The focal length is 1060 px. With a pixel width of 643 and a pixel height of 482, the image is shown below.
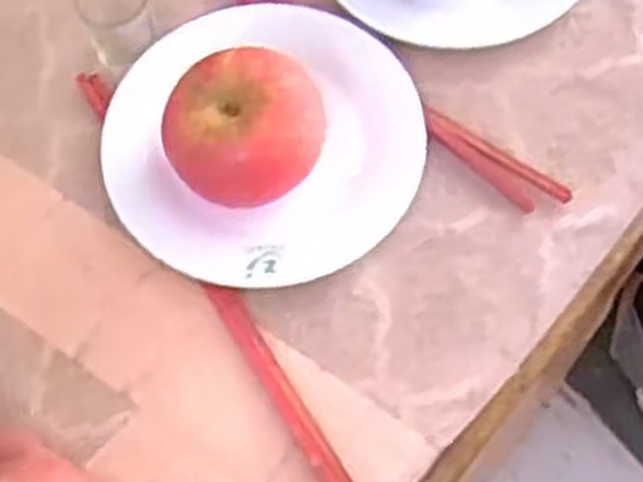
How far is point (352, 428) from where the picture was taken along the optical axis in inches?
17.80

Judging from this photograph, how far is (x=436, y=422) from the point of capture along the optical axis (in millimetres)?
455

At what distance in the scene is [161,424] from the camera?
1.502 feet

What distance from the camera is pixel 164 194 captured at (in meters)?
0.488

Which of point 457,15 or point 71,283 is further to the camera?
point 457,15

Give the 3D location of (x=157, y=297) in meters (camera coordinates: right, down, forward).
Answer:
(-0.074, 0.025, 0.480)

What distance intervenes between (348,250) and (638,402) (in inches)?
37.81

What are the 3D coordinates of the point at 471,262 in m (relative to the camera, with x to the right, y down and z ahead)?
(0.068, 0.010, 0.484)

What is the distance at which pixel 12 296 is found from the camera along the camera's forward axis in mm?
483

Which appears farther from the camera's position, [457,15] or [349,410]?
[457,15]

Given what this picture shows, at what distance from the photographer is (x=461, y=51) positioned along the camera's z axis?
1.811 feet

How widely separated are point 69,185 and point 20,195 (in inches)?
0.91

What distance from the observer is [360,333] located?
472 millimetres

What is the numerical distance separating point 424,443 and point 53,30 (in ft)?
0.921

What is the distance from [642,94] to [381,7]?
0.447 feet

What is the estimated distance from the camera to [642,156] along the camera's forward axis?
51.2cm

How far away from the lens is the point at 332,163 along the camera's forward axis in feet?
1.627

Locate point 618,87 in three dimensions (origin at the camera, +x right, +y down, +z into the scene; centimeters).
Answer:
(14.5, -7.5, 51.7)

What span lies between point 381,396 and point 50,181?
0.189m
